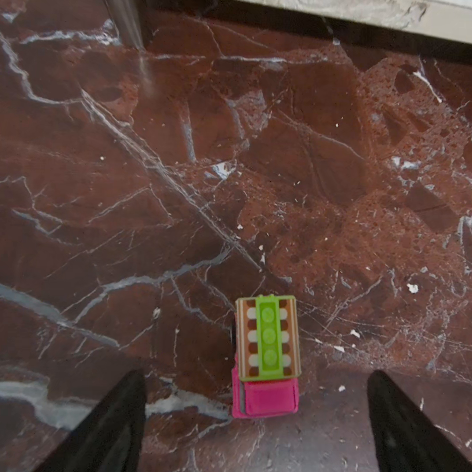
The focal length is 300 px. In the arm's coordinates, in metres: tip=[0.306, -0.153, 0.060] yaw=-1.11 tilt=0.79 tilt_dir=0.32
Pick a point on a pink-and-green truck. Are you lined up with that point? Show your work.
Pink-and-green truck: pixel (266, 351)
Going straight down, the gripper lands at: (249, 379)
Gap right in the image ≈ 0.007 m
Gap up in the image ≈ 0.010 m
Image right, in the arm's axes = (cos(yaw), sin(yaw)) = (cos(-1.11), sin(-1.11)) = (0.445, -0.896)
Image up, in the arm's axes = (-sin(yaw), cos(yaw)) = (0.896, 0.445)
Move = gap right * image right + gap up * image up = 0.007 * (0.445, -0.896) + 0.010 * (0.896, 0.445) = (0.012, -0.002) m
Target = tip + move = (0.306, -0.153) + (0.012, -0.002) = (0.318, -0.155) m
Length of the move = sqrt(0.012^2 + (-0.002)^2) = 0.012 m
Lined up (within 0.02 m)? 0.012 < 0.02, so yes
